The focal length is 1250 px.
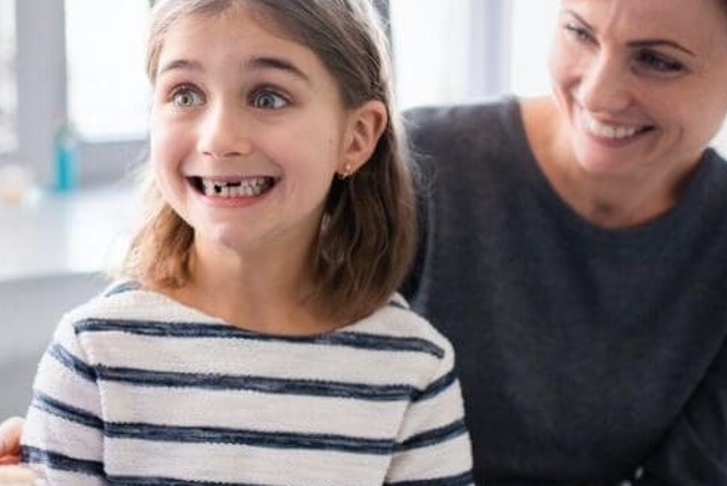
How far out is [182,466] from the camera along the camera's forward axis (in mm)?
1048

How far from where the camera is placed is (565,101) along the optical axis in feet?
4.44

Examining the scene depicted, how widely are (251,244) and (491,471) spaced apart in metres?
0.41

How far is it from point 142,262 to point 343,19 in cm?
28

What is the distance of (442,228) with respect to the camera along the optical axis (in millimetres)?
1327

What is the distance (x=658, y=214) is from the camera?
1.36 meters

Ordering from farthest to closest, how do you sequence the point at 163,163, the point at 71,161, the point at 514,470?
1. the point at 71,161
2. the point at 514,470
3. the point at 163,163

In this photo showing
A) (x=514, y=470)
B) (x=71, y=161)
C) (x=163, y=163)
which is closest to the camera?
(x=163, y=163)

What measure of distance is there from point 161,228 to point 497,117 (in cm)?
43

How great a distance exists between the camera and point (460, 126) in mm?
1386

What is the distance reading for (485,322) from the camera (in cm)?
132

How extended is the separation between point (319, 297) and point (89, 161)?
1109mm

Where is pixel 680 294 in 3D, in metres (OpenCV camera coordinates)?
(0.34, 0.06, 1.34)

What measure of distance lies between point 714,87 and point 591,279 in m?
0.23

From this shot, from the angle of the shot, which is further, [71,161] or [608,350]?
[71,161]

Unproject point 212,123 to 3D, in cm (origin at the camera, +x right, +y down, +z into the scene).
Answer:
(-12, -10, 103)

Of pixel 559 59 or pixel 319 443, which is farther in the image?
pixel 559 59

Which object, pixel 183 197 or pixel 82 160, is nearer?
pixel 183 197

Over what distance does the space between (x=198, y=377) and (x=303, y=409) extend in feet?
0.31

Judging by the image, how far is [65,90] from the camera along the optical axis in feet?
6.72

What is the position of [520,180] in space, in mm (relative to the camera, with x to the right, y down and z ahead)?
(168, -66, 1353)

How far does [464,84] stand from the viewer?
281 cm

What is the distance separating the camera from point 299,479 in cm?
106
